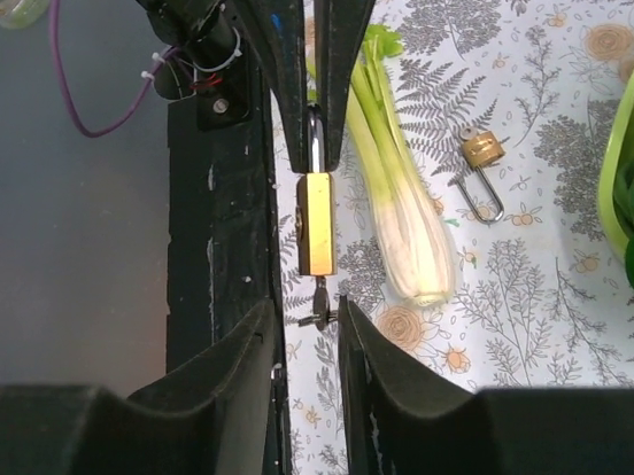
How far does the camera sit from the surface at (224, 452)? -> 6.5 cm
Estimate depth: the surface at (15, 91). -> 68.0 cm
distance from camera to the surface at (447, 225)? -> 41.3 cm
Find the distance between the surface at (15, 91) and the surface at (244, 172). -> 44.4 cm
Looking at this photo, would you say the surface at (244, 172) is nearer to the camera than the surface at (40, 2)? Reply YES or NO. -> YES
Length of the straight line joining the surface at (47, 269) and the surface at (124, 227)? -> 11.9 cm
